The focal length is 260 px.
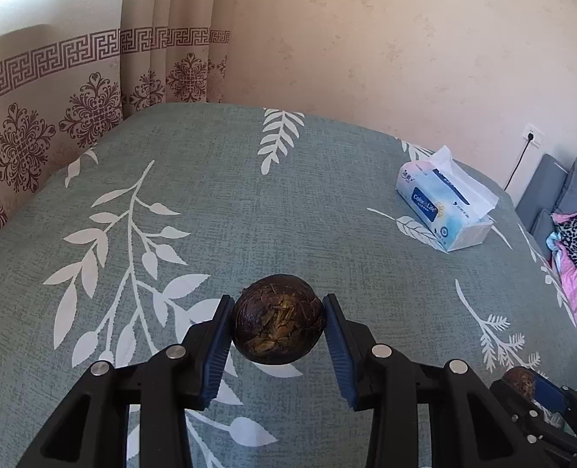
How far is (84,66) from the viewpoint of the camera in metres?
0.250

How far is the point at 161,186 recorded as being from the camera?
0.260 m

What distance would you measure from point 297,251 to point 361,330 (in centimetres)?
14.7

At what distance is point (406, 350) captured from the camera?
18.1 centimetres

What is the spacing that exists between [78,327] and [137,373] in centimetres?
12.8

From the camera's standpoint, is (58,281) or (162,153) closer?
(58,281)

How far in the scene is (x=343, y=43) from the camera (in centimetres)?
78.4

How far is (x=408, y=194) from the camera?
32.4cm

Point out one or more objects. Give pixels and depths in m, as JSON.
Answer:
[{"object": "tablecloth", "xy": [281, 192], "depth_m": 0.290}, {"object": "round brown fruit", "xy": [278, 319], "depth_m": 0.098}]

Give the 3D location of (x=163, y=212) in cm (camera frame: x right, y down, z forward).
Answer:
(-11.9, -2.1, 23.2)

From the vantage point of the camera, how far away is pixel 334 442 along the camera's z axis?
0.126 metres

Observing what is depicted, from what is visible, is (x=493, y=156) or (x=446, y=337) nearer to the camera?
(x=446, y=337)

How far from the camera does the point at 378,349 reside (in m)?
0.074

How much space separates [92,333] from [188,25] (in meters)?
0.673

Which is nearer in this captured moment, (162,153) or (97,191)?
(97,191)

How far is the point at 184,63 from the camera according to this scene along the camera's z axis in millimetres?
527

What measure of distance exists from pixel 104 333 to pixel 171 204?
0.143 meters

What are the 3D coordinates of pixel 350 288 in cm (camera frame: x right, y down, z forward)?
(5.2, 4.6, 21.6)
